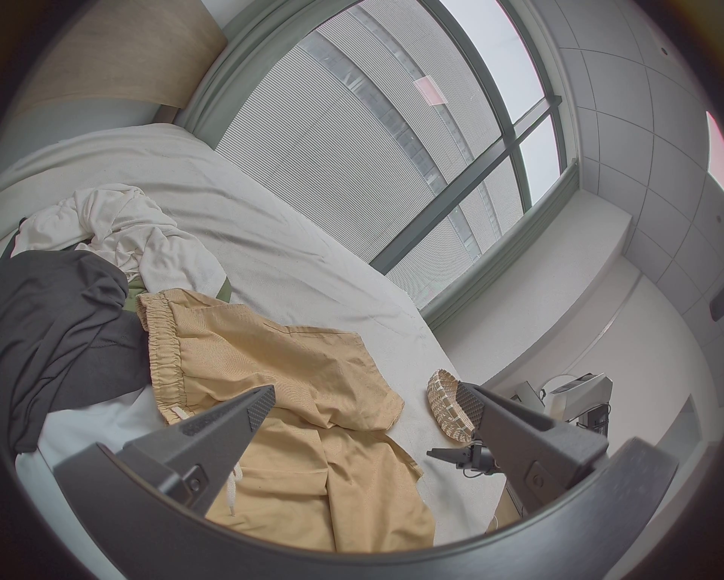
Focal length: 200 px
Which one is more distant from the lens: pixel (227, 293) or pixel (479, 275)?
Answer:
Pixel (479, 275)
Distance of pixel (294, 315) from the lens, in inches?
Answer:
15.8 inches
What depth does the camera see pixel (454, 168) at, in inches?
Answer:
49.0 inches
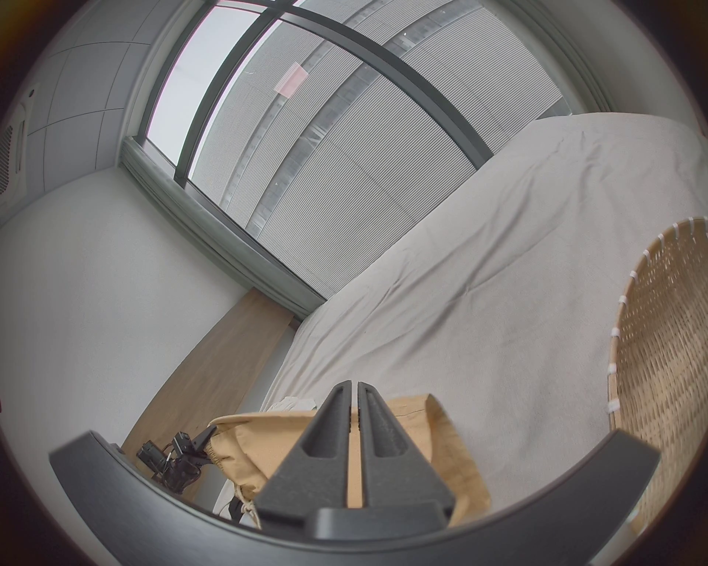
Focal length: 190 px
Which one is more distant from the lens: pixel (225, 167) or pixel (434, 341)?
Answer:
Pixel (225, 167)
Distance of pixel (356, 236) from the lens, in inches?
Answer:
45.7 inches
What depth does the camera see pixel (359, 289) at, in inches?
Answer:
37.0 inches
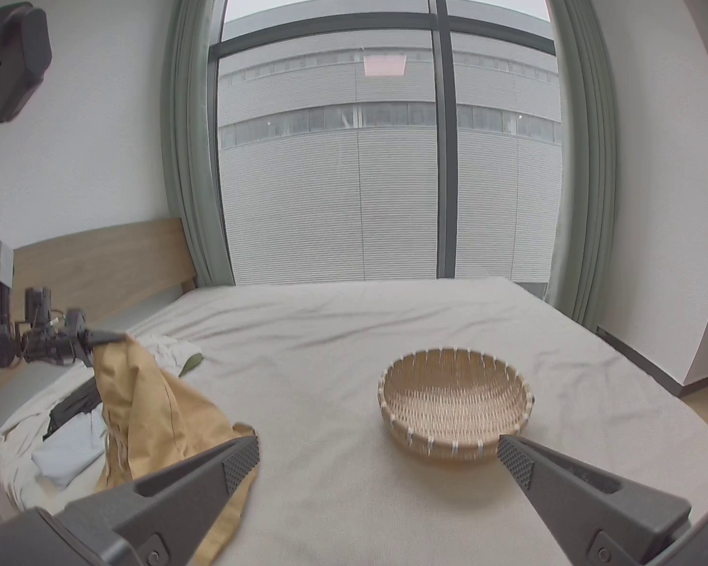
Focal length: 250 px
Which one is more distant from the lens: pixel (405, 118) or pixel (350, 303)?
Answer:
Pixel (405, 118)
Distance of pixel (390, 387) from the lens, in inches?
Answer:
17.6 inches
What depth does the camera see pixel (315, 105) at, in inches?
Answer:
52.5 inches
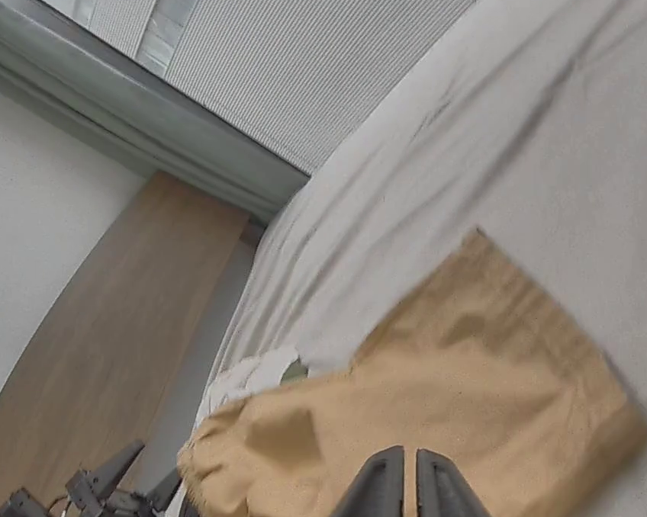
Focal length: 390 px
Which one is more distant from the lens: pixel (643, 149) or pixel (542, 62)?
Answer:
Pixel (542, 62)
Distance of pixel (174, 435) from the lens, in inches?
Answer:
39.8 inches
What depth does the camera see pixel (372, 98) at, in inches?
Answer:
46.3 inches
